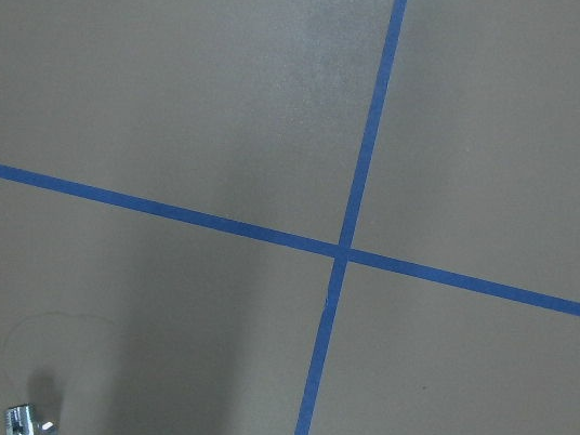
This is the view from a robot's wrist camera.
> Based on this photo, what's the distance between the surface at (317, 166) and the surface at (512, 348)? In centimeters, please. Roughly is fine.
Approx. 20 cm
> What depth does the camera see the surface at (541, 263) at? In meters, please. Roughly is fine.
Approx. 0.39 m
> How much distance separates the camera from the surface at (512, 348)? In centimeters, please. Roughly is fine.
Approx. 38 cm
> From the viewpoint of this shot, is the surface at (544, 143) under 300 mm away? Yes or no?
No
